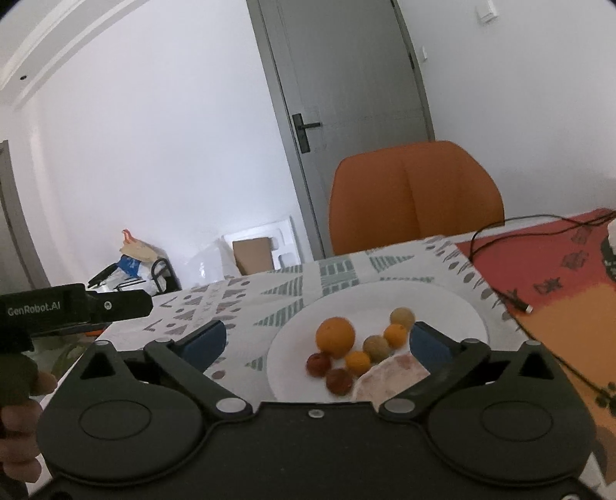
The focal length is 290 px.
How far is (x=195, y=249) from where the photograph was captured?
1.812 m

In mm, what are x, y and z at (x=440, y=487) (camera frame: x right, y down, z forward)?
(20, 38, 32)

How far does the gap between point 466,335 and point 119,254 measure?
2302mm

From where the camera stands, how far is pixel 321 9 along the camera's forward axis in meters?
1.234

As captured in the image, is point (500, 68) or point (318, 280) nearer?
point (318, 280)

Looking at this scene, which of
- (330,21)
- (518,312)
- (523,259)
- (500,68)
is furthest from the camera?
(330,21)

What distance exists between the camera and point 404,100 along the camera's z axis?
1445 millimetres

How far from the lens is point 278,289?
46.1 cm

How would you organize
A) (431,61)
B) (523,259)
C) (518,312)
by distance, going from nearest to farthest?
(518,312) → (523,259) → (431,61)

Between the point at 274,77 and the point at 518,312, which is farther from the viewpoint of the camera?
the point at 274,77

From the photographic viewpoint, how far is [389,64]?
1.365 metres

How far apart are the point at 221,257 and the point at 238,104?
3.004 ft

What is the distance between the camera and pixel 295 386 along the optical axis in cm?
24.0

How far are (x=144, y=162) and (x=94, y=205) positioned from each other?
1.979 ft

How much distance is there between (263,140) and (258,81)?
36.7 centimetres

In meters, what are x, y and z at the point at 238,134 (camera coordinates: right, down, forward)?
(-0.455, -0.705, 1.543)

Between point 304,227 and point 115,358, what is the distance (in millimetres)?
1686

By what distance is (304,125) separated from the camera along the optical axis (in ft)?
4.974

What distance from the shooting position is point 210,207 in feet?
5.610

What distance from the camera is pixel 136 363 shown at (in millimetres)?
73

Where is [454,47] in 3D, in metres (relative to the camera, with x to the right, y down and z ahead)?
(0.605, -0.911, 0.912)

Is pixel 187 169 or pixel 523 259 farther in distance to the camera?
pixel 187 169

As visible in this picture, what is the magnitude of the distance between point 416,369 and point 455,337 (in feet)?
0.172
